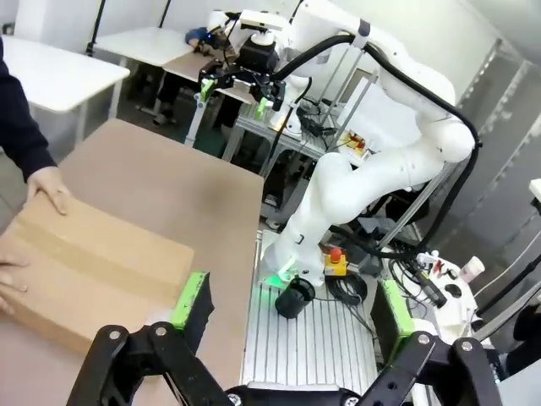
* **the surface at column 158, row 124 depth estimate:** 247.3 cm
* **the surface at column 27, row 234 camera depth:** 41.8 cm
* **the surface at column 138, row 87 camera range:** 273.9 cm
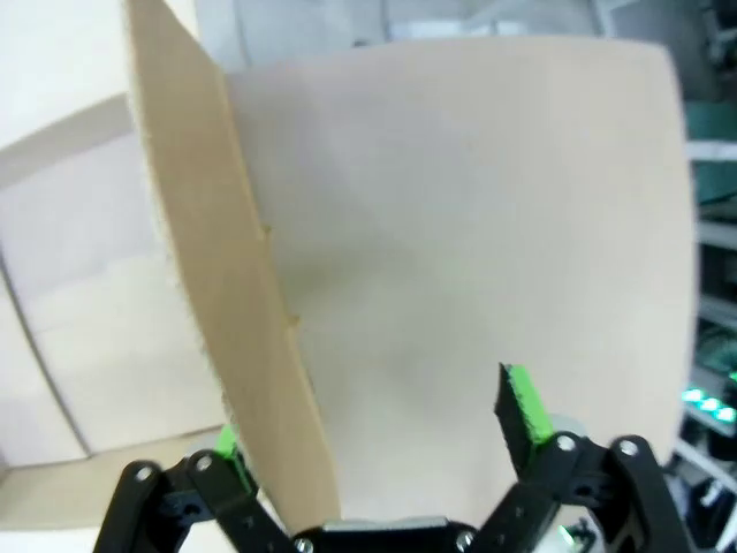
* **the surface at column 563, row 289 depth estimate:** 36.8 cm
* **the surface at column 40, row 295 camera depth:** 26.1 cm
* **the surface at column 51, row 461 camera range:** 29.0 cm
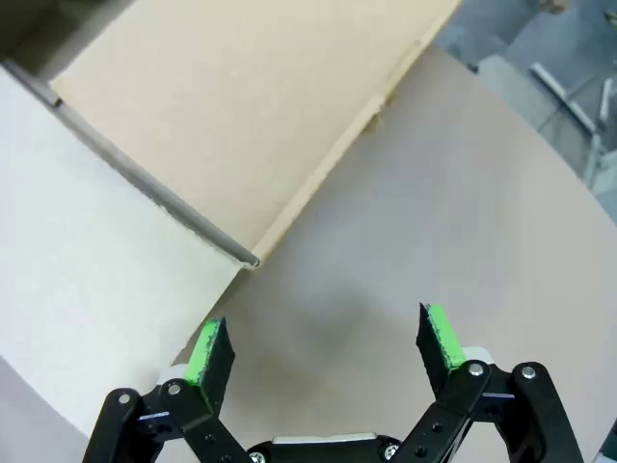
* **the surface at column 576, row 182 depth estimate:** 28.7 cm
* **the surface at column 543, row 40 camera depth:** 133.3 cm
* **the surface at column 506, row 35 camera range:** 130.0 cm
